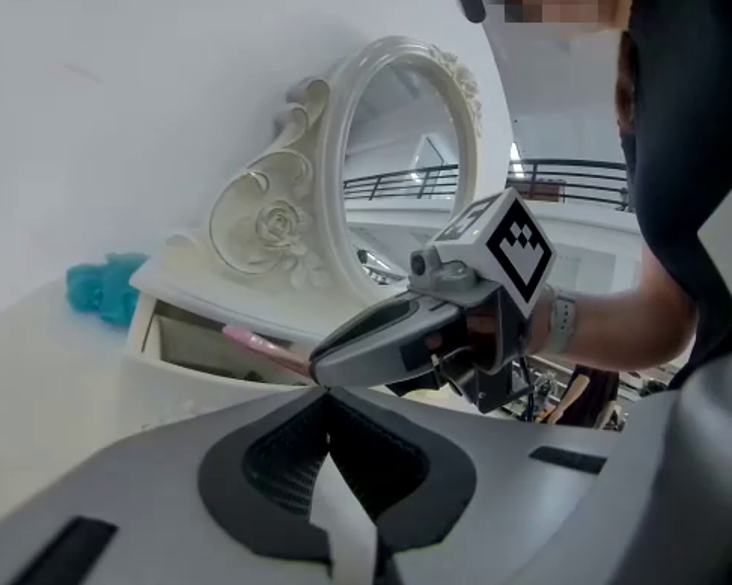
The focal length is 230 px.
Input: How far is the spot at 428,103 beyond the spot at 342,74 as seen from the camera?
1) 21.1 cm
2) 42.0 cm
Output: 1)
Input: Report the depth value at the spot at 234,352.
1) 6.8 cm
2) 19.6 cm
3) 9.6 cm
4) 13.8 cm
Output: 2)
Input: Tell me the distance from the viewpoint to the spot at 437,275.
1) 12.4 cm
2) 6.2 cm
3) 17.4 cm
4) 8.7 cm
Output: 3)
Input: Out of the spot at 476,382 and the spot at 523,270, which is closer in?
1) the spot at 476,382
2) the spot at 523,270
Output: 2)
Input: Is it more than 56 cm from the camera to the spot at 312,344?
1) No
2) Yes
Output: 1)
